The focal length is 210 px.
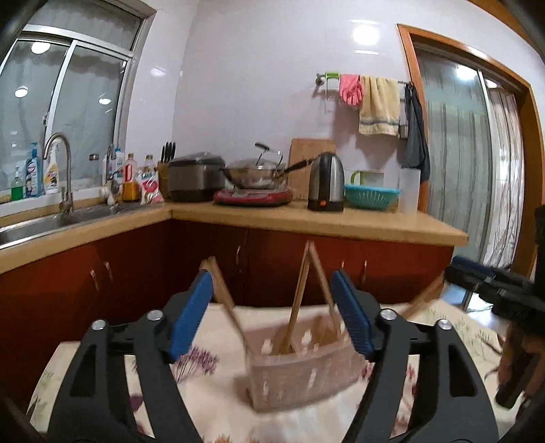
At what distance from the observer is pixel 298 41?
100.4 centimetres

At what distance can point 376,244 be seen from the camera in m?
0.589

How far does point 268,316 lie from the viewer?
0.482 m

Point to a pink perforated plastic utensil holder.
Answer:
(300, 368)

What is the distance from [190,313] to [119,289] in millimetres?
692

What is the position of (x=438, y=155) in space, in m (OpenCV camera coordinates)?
(1.173, -0.456, 1.091)

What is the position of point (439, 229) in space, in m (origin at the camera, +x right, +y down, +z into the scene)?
(0.560, 0.033, 0.543)

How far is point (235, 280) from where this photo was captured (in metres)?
0.765

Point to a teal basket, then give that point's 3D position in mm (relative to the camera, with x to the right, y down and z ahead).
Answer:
(371,196), at (422, -101, 826)

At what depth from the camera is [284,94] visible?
111.8cm

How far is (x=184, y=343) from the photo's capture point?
7.2 cm

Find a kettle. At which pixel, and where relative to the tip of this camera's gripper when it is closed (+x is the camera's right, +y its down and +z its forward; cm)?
(325,182), offset (19.3, -17.1, 61.3)

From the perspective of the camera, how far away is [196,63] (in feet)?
4.090

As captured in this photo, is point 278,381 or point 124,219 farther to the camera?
point 124,219

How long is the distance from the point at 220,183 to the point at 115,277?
67.3cm

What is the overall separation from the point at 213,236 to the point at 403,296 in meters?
0.723

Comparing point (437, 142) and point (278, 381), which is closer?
point (278, 381)

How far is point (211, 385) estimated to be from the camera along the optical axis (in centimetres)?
25.1

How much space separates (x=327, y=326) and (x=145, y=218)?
692 millimetres

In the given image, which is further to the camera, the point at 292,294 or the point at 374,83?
the point at 374,83
